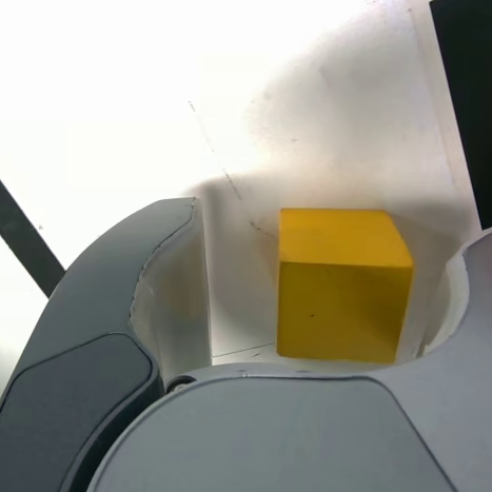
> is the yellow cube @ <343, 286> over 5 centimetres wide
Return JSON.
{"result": false}
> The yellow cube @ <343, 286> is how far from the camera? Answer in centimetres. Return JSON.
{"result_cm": 12.7}
